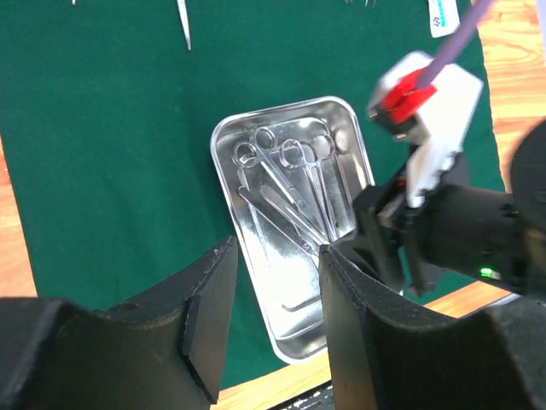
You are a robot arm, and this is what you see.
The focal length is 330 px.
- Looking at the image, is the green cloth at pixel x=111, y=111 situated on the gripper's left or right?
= left
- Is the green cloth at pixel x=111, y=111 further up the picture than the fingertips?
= yes
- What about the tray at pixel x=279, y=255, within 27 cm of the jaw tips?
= yes
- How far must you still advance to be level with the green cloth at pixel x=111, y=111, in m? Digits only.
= 0.172
